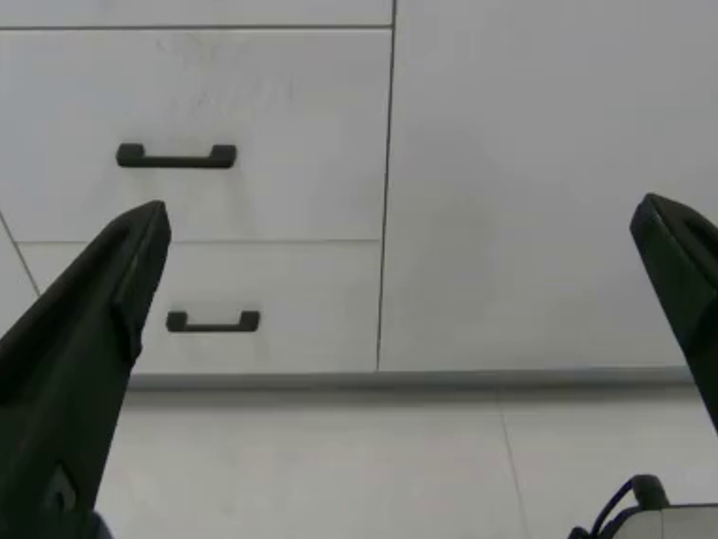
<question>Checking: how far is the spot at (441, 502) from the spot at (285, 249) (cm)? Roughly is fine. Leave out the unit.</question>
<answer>38</answer>
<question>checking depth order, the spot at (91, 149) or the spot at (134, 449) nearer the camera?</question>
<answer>spot at (91, 149)</answer>
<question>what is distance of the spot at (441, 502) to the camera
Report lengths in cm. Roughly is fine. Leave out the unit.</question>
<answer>76</answer>
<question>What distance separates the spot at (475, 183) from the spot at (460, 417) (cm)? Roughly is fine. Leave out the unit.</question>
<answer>38</answer>
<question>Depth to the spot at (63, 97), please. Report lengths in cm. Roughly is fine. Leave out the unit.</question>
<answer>51</answer>
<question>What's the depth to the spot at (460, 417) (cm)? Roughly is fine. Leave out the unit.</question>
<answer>83</answer>
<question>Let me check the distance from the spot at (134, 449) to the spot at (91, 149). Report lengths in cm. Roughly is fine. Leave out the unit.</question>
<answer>42</answer>
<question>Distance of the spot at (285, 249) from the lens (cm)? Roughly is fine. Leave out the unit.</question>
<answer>62</answer>
